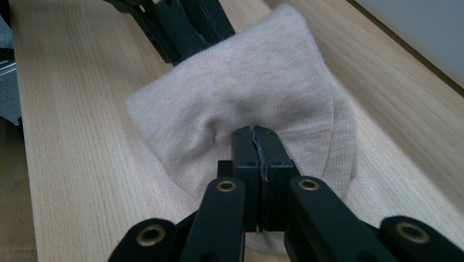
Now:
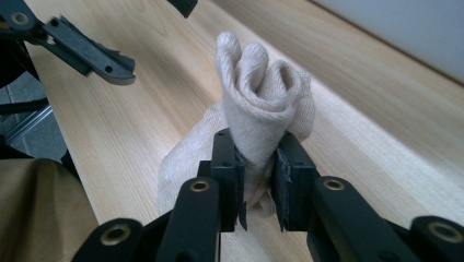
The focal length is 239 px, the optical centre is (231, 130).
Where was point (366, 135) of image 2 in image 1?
[406, 183]
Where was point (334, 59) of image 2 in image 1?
[379, 82]
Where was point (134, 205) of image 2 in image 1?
[91, 205]
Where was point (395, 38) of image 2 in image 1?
[463, 75]
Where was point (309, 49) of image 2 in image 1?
[350, 63]
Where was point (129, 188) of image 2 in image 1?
[91, 181]
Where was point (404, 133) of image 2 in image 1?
[455, 192]
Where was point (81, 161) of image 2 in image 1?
[35, 131]
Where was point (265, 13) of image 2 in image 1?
[305, 10]
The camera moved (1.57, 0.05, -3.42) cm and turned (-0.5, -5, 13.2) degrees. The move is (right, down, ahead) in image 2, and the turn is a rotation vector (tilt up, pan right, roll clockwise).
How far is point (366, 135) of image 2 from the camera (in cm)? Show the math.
In image 1: (406, 183)
Lens distortion: small
Corrected for the turn = (406, 183) rotated by (0.5, 5, -13.2) degrees = (448, 138)
Disparity in x = 448 − 366 = 82 px
Pixels from centre = 448 − 231 = 217 px
Depth = (focal length × move right − pixels from centre × move ahead) ÷ disparity = (239 × 1.57 − 217 × (-3.42)) ÷ 82 = (375.23 − (-742.14)) ÷ 82 = 1117.37 ÷ 82 = 13.6 cm
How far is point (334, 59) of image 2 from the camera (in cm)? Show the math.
In image 1: (379, 82)
Lens distortion: small
Corrected for the turn = (379, 82) rotated by (0.5, 5, -13.2) degrees = (393, 40)
Disparity in x = 393 − 334 = 59 px
Pixels from centre = 393 − 231 = 162 px
Depth = (focal length × move right − pixels from centre × move ahead) ÷ disparity = (239 × 1.57 − 162 × (-3.42)) ÷ 59 = (375.23 − (-554.04)) ÷ 59 = 929.27 ÷ 59 = 15.8 cm
